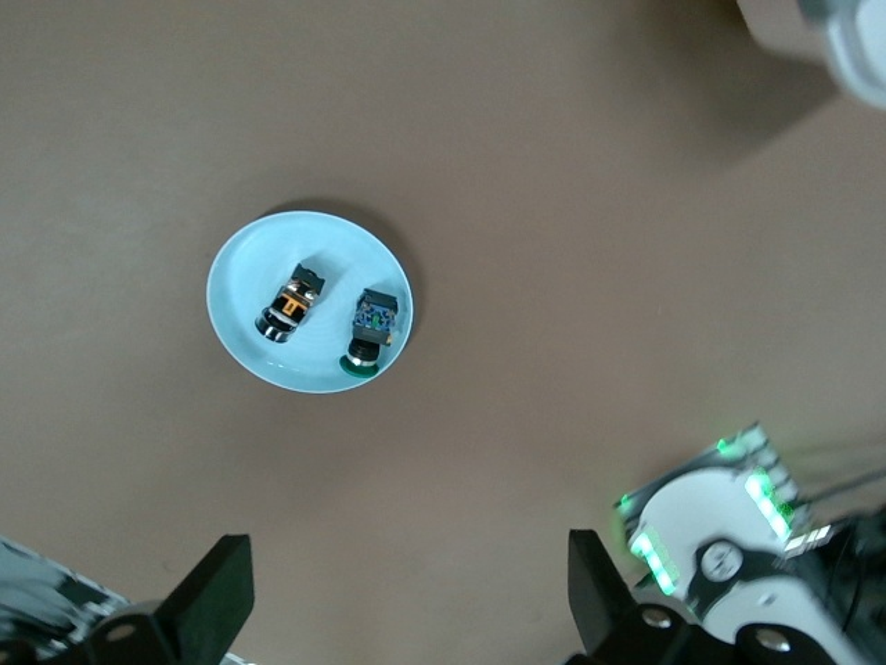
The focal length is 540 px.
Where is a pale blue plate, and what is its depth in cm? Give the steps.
Position in the image: (254, 263)
Edge pixels: (218, 256), (401, 348)
Apparent span = √((401 - 218)² + (348 - 256)²) = 205 px
Physical span ≈ 18.4 cm
Distance = focal length · physical span / apparent span = 540 · 18.4 / 205 = 48.5 cm
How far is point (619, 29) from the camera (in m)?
0.414
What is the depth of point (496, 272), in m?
0.509
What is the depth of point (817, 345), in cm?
57.4
